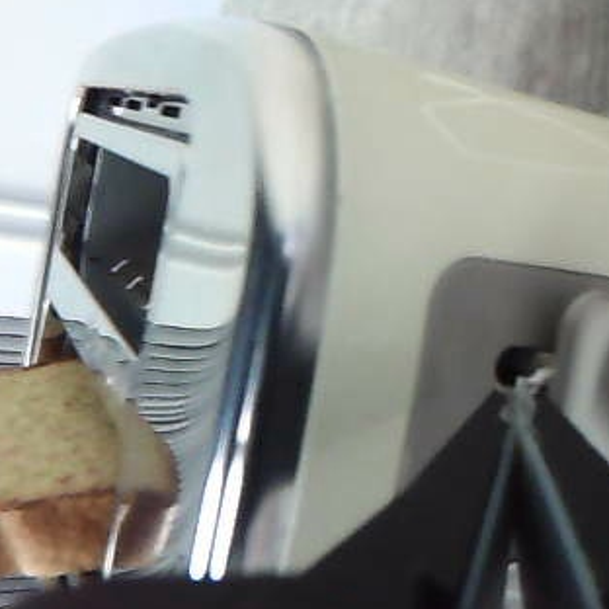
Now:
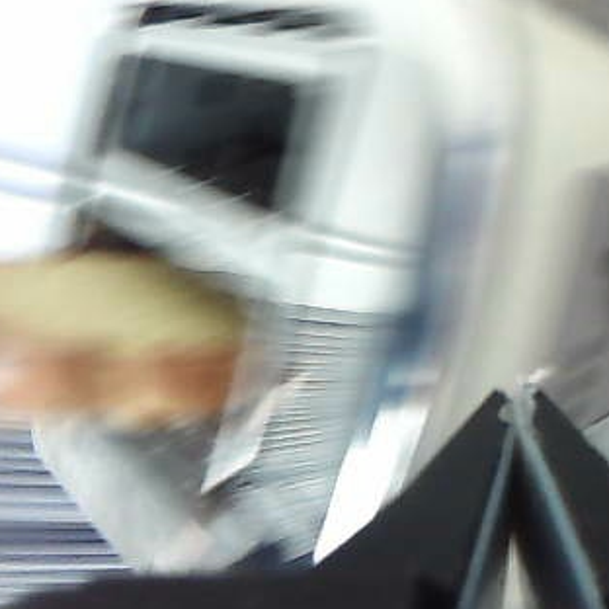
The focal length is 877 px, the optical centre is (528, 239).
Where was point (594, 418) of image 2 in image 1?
hidden
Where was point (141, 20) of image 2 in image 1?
[86, 104]
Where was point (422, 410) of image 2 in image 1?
hidden
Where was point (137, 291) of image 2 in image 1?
[52, 409]
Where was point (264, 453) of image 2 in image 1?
hidden
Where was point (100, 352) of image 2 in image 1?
out of view
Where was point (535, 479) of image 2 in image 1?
on the gripper
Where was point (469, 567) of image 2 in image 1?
on the gripper
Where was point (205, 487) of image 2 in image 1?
out of view
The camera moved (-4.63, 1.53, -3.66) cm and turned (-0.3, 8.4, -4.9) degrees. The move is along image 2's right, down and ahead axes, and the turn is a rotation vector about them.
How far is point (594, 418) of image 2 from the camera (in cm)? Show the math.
In image 1: hidden, so can't triangulate
Depth by eye ~ 19.1 cm
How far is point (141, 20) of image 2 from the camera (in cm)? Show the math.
In image 1: (86, 104)
Lens distortion: small
Without the rotation = (86, 104) rotated by (0.3, -8.4, 4.9) degrees = (-75, 40)
Parallax in x = -75 - 141 = -216 px
Pixels from centre = -75 - 528 = -603 px
Depth = (focal length * move right - pixels from centre * move ahead) / parallax = (877 * (-4.63) - (-603) * (-3.66)) / (-216) = (-4060.51 - 2206.98) / (-216) = -6267.49 / (-216) = 29.0 cm
